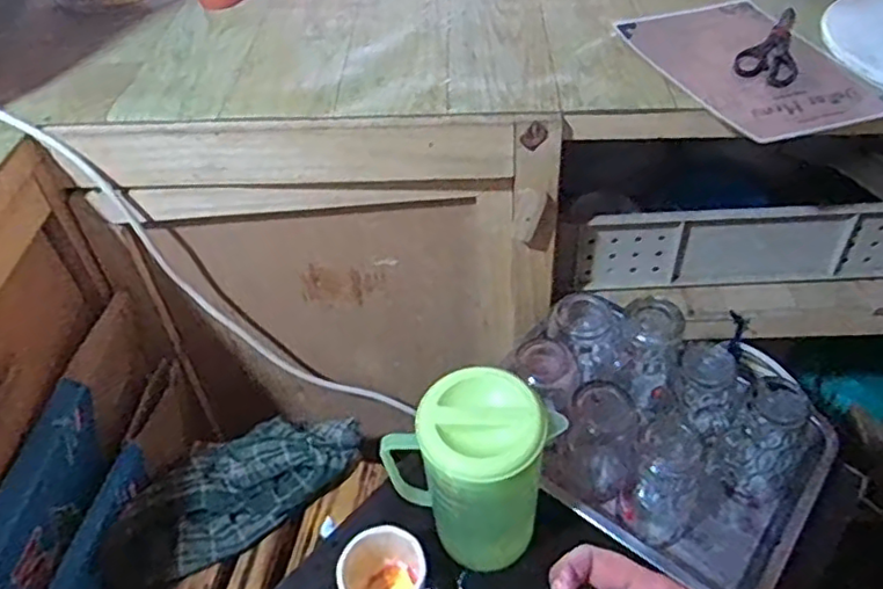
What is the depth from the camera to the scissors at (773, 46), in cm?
85.4
